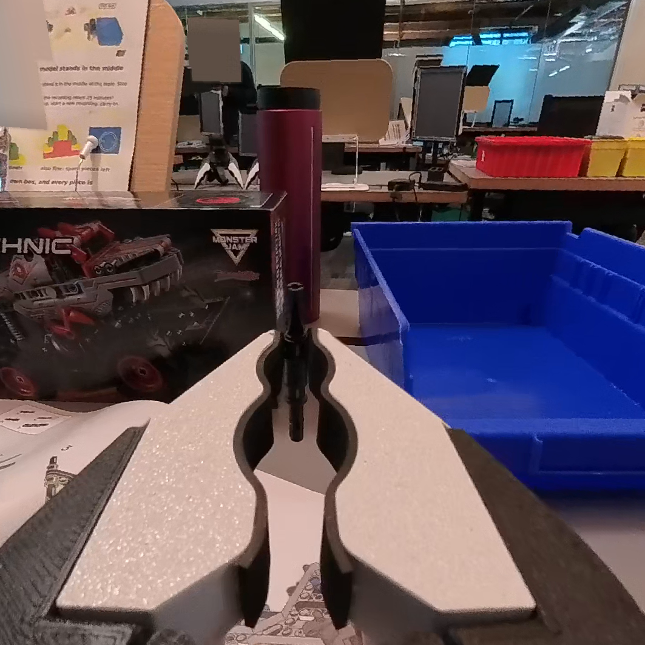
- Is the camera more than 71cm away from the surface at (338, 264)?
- yes
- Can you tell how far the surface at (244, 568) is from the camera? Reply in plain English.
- Looks like 6.6cm.
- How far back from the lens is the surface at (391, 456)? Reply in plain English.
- The surface at (391, 456) sits about 8.6cm away.
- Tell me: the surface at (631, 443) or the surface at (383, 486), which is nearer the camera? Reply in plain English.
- The surface at (383, 486) is closest.
